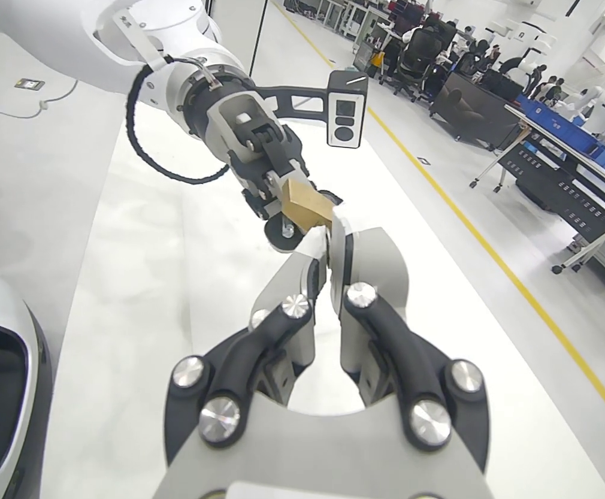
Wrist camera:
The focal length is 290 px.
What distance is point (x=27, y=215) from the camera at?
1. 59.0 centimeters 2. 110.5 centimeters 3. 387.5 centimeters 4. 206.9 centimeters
2
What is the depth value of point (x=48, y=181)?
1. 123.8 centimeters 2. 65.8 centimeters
1
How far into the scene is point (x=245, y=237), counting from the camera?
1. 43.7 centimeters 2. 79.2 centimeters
1
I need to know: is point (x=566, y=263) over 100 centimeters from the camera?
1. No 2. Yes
2
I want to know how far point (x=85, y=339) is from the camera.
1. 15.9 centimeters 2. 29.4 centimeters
2
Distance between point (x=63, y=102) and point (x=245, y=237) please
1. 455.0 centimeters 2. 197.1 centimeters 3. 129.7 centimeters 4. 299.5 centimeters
2
